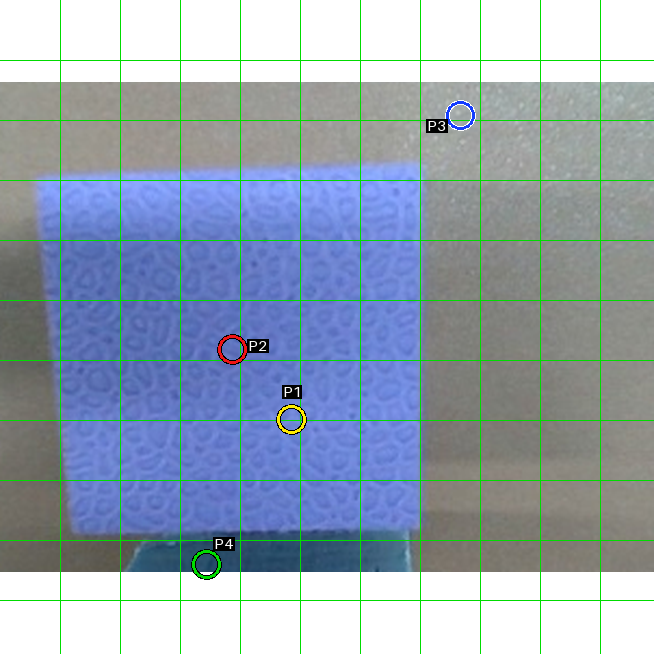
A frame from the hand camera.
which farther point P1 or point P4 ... point P4
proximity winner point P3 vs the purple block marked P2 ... purple block marked P2
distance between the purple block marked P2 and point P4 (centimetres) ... 5
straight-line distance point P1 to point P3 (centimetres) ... 9
